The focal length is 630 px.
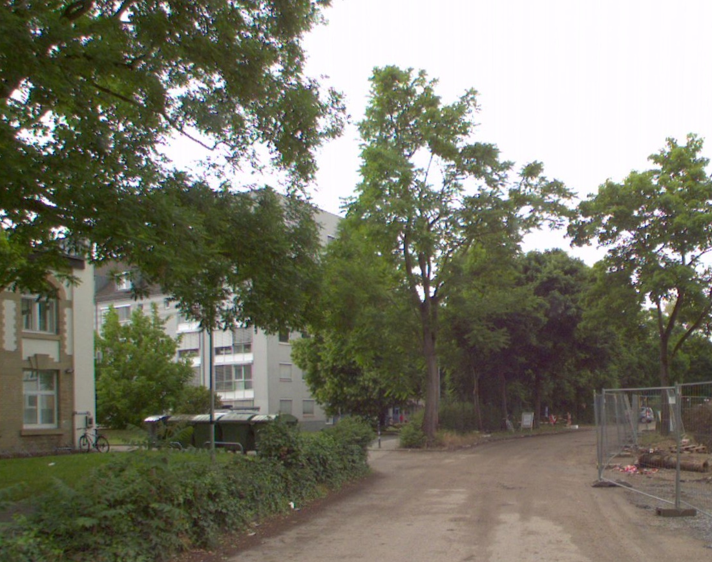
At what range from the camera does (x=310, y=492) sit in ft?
35.9

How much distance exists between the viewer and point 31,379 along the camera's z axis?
2709 centimetres

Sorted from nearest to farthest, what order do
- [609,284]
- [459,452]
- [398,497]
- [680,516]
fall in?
[680,516]
[398,497]
[459,452]
[609,284]

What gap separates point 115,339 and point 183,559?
134 ft

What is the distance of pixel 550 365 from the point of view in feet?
111

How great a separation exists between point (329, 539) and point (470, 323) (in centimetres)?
1960

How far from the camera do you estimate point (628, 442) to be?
20.9m

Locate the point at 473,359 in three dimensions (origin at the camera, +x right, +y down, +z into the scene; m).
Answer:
(5.60, 3.56, 29.14)

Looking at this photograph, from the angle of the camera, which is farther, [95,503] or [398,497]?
[398,497]

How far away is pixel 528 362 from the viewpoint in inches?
1415

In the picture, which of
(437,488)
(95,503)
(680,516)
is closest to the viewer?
(95,503)

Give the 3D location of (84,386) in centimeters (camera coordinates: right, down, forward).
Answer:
(-1058, 436, 2756)

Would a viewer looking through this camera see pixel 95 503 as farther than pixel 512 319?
No

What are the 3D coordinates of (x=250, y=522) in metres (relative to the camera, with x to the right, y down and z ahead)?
(-1.38, 3.13, 8.27)

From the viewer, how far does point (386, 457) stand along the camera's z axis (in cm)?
2028

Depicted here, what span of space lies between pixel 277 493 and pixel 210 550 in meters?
2.66

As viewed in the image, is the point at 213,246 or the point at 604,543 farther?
the point at 213,246

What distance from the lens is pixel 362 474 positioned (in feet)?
47.2

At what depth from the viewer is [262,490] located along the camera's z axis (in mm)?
9131

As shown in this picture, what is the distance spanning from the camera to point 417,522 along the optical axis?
8.21 metres

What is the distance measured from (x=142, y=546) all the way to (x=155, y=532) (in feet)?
0.72

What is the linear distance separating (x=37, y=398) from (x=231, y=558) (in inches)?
896

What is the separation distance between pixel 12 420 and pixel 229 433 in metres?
8.85
